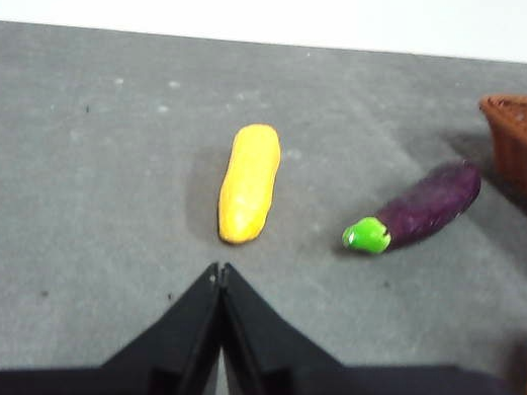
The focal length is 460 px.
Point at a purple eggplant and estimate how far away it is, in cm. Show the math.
Pixel: (419, 208)
Edges: (401, 193), (430, 235)
Apparent size = sqrt((430 - 401)^2 + (235 - 193)^2) = 51 px
Real size ≈ 3.7 cm
Depth = focal length * real size / apparent size = 460 * 3.7 / 51 = 33.4 cm
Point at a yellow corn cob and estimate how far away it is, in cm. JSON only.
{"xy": [249, 182], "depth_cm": 32.9}
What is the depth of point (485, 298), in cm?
31.3
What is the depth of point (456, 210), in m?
0.36
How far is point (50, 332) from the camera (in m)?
0.24
